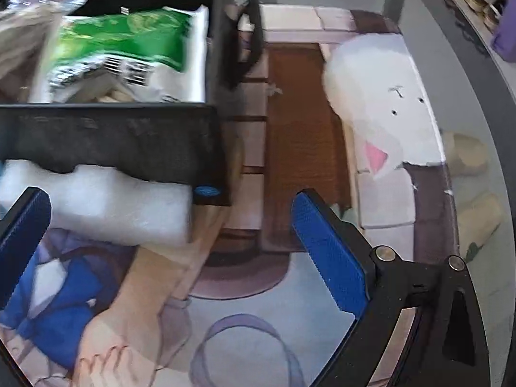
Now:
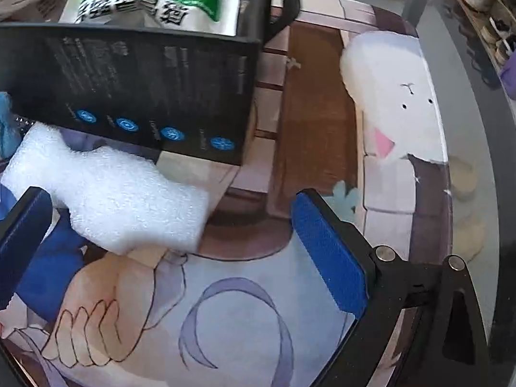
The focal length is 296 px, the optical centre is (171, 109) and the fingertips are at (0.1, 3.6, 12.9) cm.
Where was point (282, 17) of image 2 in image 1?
[251, 53]
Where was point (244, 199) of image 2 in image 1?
[238, 238]
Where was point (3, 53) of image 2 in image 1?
out of view
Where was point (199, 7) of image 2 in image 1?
[163, 62]
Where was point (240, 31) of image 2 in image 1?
[205, 84]
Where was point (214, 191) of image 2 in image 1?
[206, 235]
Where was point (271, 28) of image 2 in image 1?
[240, 68]
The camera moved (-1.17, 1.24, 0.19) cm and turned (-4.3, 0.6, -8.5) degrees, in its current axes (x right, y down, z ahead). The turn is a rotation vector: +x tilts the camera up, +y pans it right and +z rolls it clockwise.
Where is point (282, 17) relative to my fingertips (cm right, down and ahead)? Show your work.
Same point in image 1: (251, 53)
Lens distortion: too large to triangulate
Depth ≈ 11.0 cm
Right of the camera ≈ 4.5 cm
Down from the camera ≈ -3.7 cm
Offset = (right, down, depth) - fingertips = (4.5, -3.7, 11.0) - (0.1, 3.6, 12.9) = (4.4, -7.3, -1.9) cm
Between the fingers? no
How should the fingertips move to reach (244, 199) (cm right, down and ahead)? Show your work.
Same point in image 1: (238, 238)
Lens distortion: significant, but it mostly cancels in the depth
Without the rotation = (238, 238) rotated by (4.3, -0.6, 8.5) degrees = (215, 220)
Shift in x = 215 - 244 = -29 px
Pixels from centre = 215 - 171 = 44 px
Depth = (focal length · move right - pixels from centre · move ahead) / shift = (296 · (-1.17) - 44 · 0.19) / (-29) = (-346.32 - 8.36) / (-29) = -354.68 / (-29) = 12.2 cm
Right of the camera ≈ 3.2 cm
Down from the camera ≈ 3.9 cm
Offset = (right, down, depth) - fingertips = (3.2, 3.9, 12.2) - (0.1, 3.6, 12.9) = (3.1, 0.3, -0.7) cm
Between the fingers? maybe
